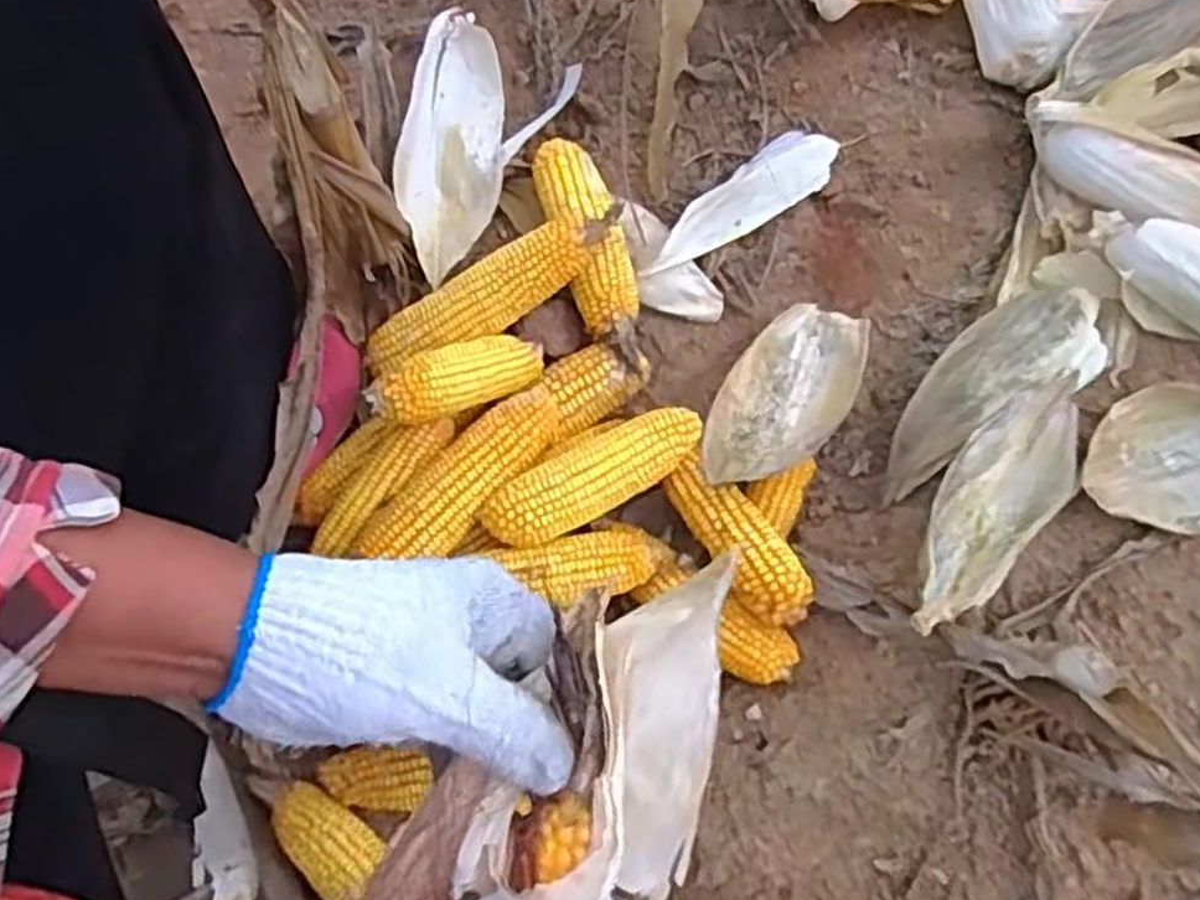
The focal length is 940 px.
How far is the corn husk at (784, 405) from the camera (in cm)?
70.5
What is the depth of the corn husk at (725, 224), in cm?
77.5
